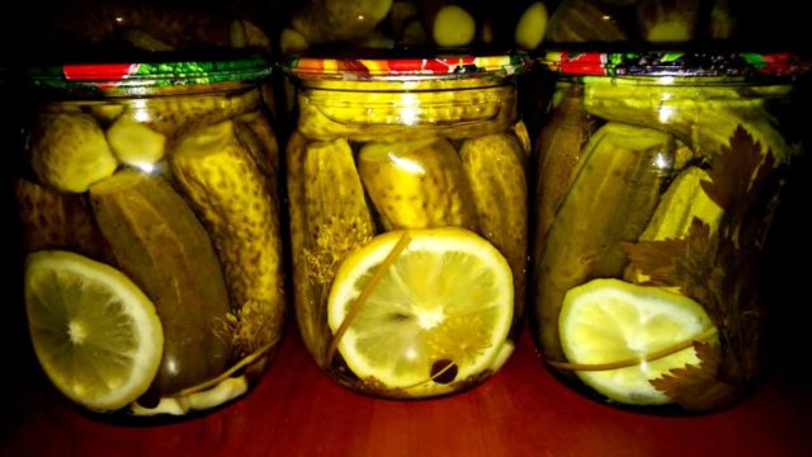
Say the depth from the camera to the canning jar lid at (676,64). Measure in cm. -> 21.8
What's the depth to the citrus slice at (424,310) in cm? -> 24.7
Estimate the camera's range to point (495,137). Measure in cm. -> 25.2
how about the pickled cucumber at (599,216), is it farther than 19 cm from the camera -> Yes
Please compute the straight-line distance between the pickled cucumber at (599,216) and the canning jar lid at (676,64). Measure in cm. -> 5.7
